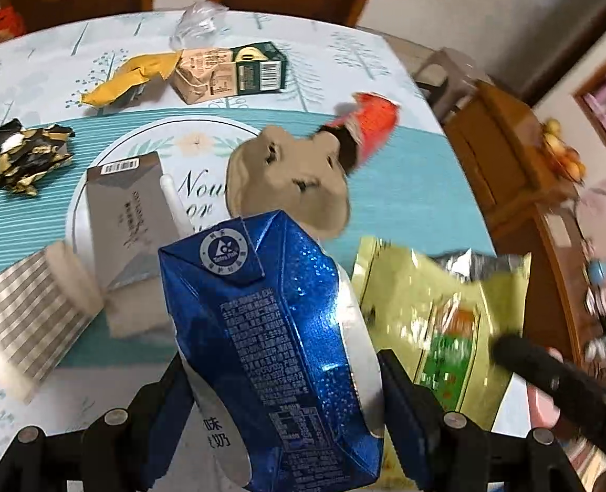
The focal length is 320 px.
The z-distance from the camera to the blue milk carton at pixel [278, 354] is 8.6 cm.
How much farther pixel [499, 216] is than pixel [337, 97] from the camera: 72.7 cm.
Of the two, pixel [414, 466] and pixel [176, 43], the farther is pixel [176, 43].
